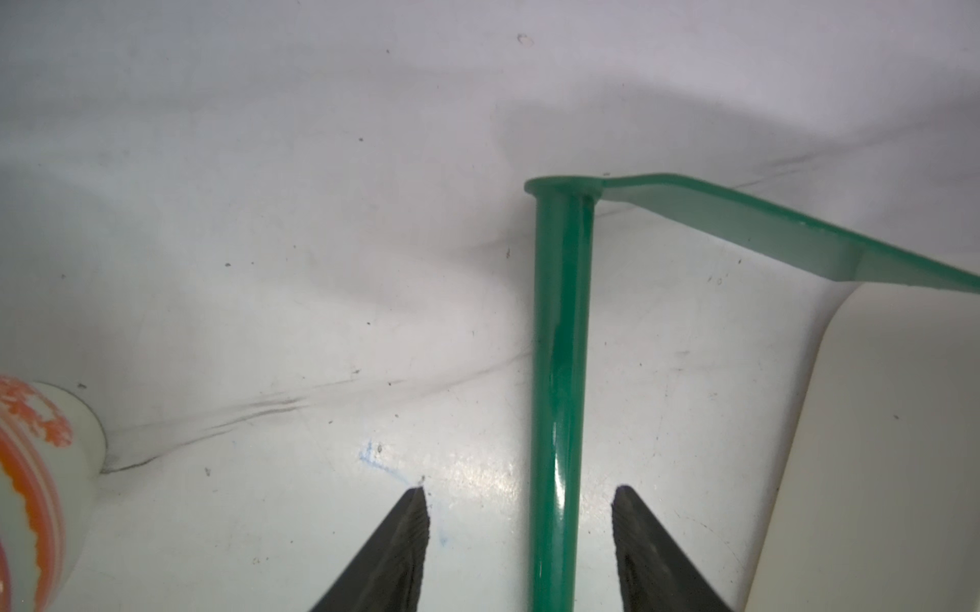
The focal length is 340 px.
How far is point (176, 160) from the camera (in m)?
0.125
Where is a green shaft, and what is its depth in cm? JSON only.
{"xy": [566, 211], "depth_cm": 13.0}
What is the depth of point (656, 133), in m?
0.143
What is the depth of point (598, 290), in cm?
15.2
